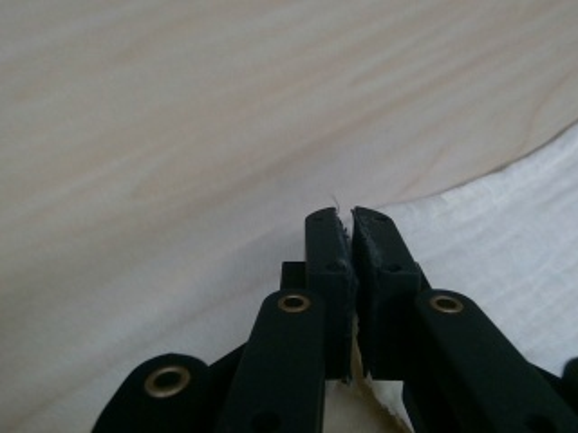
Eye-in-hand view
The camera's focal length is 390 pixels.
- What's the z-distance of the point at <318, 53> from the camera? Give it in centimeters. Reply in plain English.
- It's roughly 17.7 cm from the lens.
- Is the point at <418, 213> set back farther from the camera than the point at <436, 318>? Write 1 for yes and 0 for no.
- 1
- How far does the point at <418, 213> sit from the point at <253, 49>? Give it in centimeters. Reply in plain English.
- Close to 10.5 cm.
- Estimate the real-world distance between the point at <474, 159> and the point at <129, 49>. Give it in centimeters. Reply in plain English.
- My estimate is 15.4 cm.
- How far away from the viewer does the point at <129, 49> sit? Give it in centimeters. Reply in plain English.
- Depth: 17.7 cm.
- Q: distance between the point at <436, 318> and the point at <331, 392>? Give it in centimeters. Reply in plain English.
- Close to 4.3 cm.
